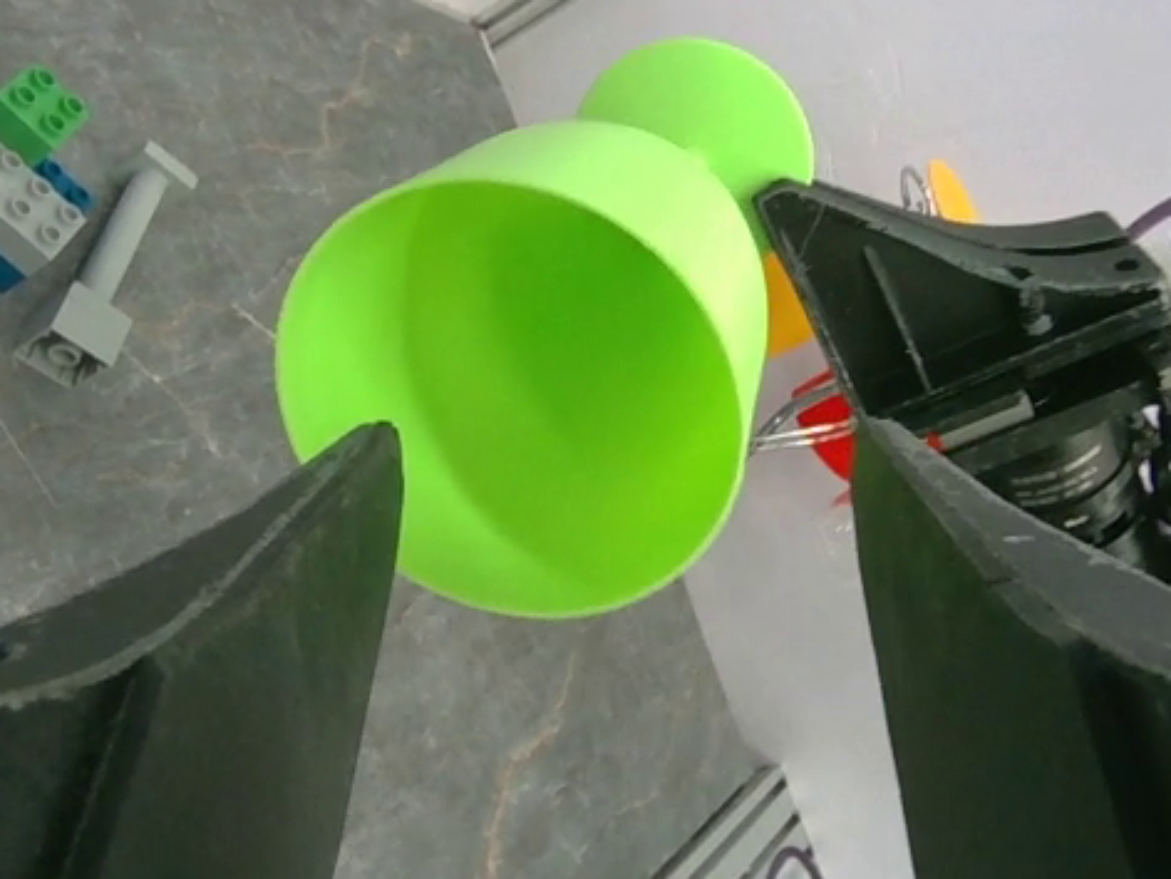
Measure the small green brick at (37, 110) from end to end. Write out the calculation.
Real size ≈ 3.5 cm
Edge pixels: (4, 144), (61, 87)
Size in pixels = sqrt((61 - 4)^2 + (144 - 87)^2) = 81 px
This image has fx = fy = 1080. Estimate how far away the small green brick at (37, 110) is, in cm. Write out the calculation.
Depth = focal length * real size / size in pixels = 1080 * 3.5 / 81 = 46.7 cm
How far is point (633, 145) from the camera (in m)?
0.20
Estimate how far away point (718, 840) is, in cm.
78.9
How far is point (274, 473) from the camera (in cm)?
57.5
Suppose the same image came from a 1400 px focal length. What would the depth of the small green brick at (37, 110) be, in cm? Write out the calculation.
Depth = focal length * real size / size in pixels = 1400 * 3.5 / 81 = 60.5 cm
